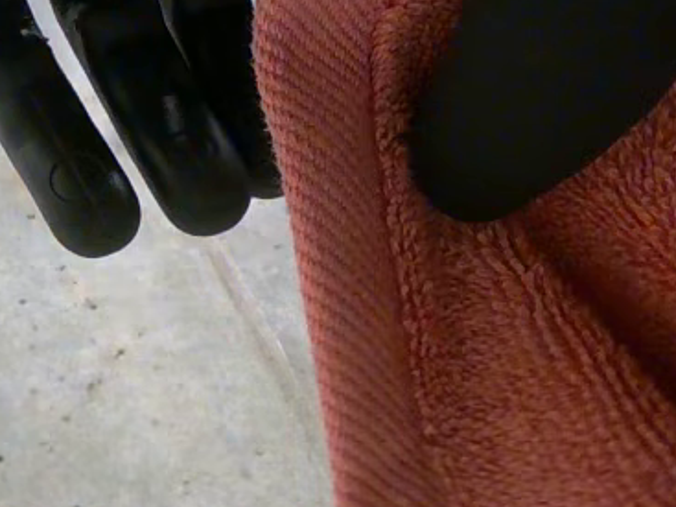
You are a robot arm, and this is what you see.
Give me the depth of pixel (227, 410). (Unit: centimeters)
68.8 centimeters
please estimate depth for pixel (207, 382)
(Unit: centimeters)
70.0 centimeters
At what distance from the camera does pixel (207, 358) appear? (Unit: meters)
0.712 meters
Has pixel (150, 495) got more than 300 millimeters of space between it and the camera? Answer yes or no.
yes
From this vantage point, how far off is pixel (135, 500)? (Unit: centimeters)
63.5 centimeters
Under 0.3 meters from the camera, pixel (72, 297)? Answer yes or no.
no
